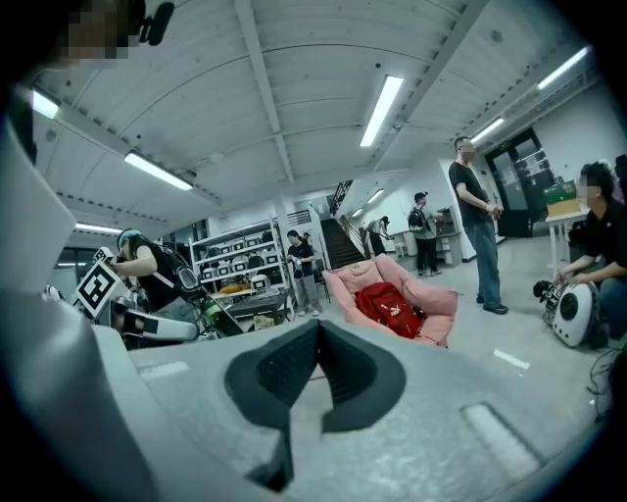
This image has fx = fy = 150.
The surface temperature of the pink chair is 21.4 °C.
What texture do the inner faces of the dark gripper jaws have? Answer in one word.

Ridged

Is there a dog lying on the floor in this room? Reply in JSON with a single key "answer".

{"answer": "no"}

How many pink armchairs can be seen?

Just one

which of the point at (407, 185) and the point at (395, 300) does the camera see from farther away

point at (407, 185)

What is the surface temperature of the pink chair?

The pink chair's surface temperature is 21.4 °C.

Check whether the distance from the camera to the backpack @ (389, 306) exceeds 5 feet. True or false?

False

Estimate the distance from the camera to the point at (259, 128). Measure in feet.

5.6

